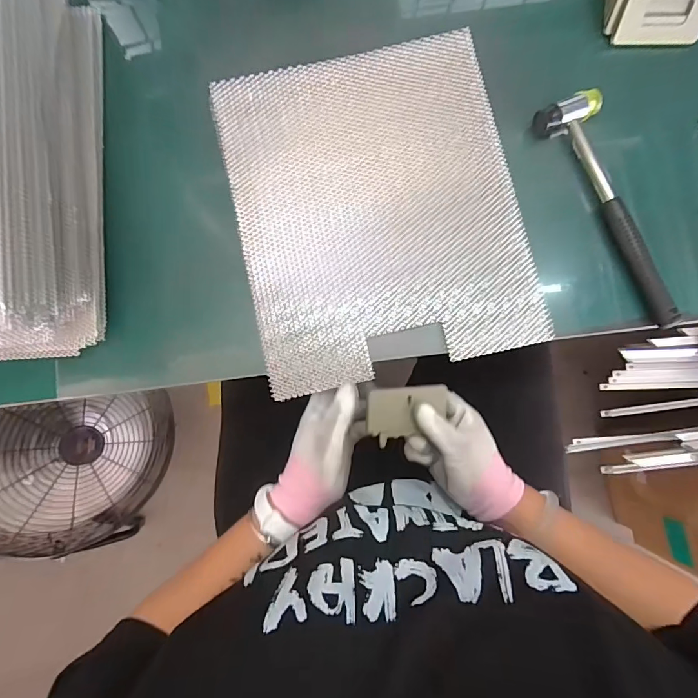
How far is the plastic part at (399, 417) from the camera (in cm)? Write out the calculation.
Edge pixels: (365, 414), (446, 414)
Real span ≈ 8.1 cm
Span in pixels = 446 − 365 = 81 px
Focal length ≈ 410 px
Depth = focal length × real span ÷ span in pixels = 410 × 8.1 ÷ 81 = 41.0 cm
